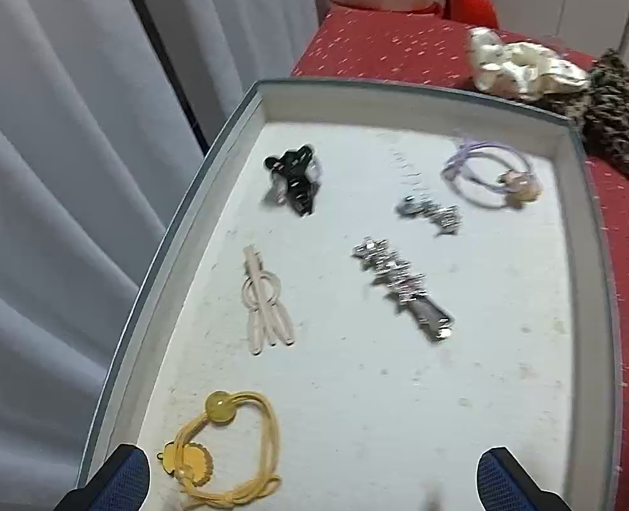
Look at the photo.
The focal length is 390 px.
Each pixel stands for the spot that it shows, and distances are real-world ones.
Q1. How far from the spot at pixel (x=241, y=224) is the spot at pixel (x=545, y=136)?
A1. 8.0 in

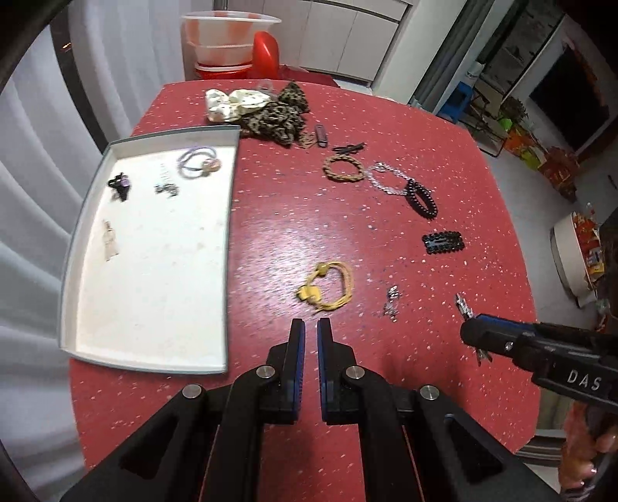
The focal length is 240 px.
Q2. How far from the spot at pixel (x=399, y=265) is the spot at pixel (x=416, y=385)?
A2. 5.8 in

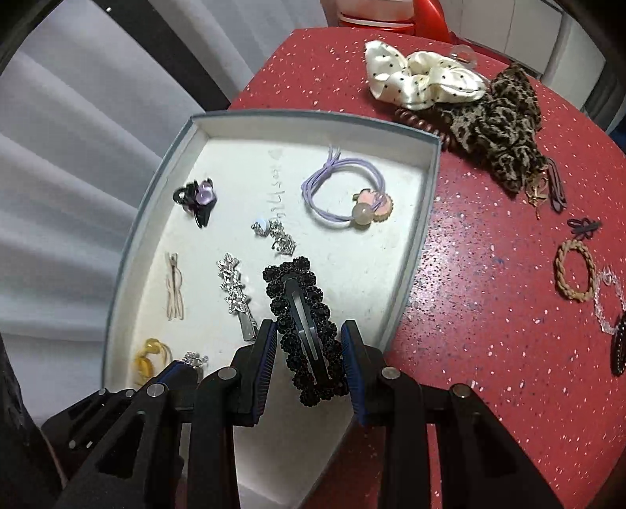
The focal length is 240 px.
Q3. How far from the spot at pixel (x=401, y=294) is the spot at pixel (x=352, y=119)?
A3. 4.5 in

